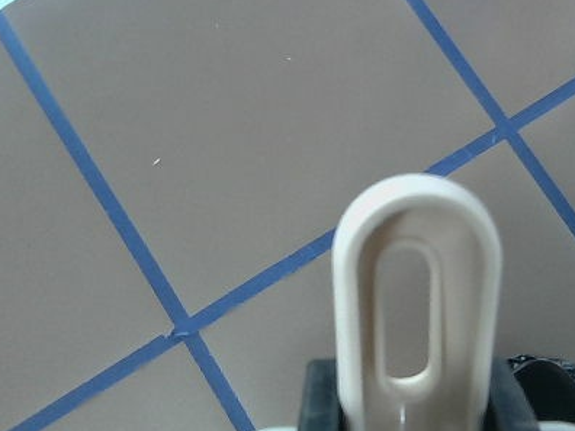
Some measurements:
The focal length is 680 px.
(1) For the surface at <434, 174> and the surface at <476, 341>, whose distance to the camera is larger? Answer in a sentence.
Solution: Looking at the surface at <434, 174> and the surface at <476, 341>, the one further back is the surface at <434, 174>.
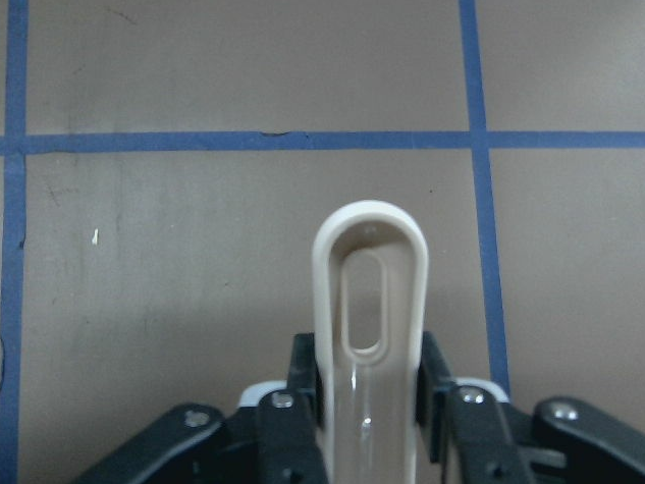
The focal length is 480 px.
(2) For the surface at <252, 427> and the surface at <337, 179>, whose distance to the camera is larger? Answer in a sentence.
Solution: Looking at the surface at <252, 427> and the surface at <337, 179>, the one further back is the surface at <337, 179>.
